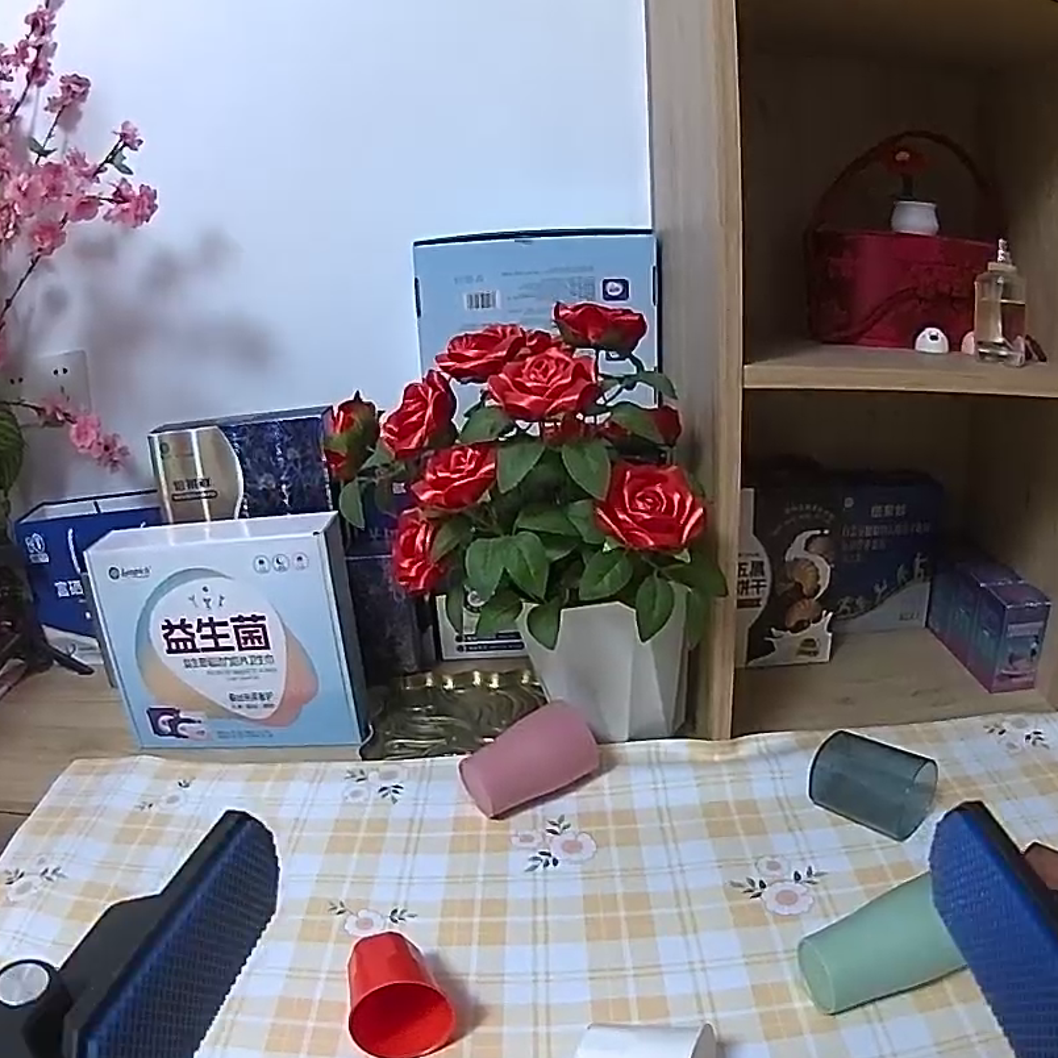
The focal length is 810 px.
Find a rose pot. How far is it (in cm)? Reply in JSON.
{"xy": [592, 628], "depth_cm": 68.8}
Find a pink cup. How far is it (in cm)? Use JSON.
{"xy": [529, 759], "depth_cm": 65.8}
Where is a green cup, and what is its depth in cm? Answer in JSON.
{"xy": [875, 944], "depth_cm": 43.9}
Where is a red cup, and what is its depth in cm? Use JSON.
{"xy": [398, 996], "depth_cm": 45.0}
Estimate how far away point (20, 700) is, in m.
0.886
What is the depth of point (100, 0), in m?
0.729
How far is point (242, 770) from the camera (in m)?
0.720
